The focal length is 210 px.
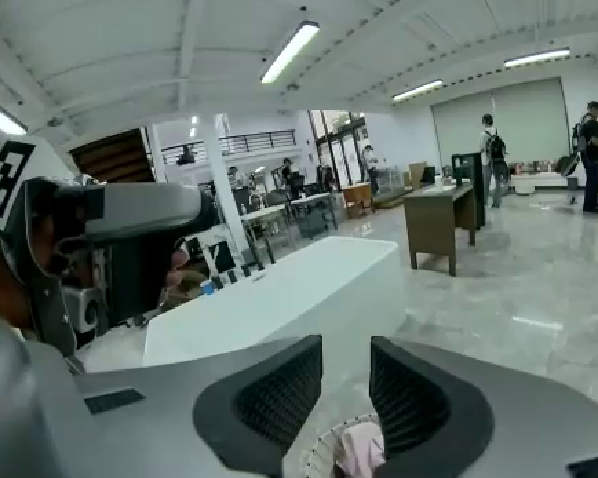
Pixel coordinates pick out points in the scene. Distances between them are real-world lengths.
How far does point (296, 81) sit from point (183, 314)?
12.601 feet

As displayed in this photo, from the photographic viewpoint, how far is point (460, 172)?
1.54m

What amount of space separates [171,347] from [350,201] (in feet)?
14.61

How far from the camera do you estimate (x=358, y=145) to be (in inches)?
190.59

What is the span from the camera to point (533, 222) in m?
1.74

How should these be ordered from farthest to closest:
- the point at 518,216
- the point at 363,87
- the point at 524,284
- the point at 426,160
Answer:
1. the point at 426,160
2. the point at 363,87
3. the point at 518,216
4. the point at 524,284

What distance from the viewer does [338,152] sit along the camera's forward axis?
501.2cm

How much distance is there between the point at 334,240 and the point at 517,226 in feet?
8.36

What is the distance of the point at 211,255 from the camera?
10.043 ft

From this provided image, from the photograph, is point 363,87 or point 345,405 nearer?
point 345,405

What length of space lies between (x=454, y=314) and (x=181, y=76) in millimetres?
3690

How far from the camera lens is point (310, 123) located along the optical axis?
497.6 cm

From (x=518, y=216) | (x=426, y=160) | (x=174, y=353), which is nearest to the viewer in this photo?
(x=174, y=353)

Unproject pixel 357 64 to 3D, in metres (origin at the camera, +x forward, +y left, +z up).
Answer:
(2.845, -0.867, 2.999)

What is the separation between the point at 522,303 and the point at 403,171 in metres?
5.05

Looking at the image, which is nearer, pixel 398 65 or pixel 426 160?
pixel 398 65

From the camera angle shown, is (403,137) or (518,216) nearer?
(518,216)

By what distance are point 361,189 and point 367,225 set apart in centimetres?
106.9

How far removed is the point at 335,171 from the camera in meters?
5.19

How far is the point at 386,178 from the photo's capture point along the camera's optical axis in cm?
521.3

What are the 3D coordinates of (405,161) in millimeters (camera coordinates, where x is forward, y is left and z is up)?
(5007, -2849, 2138)

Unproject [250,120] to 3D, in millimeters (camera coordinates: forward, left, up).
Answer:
(4987, 1331, 2987)

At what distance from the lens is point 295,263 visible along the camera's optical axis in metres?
1.45
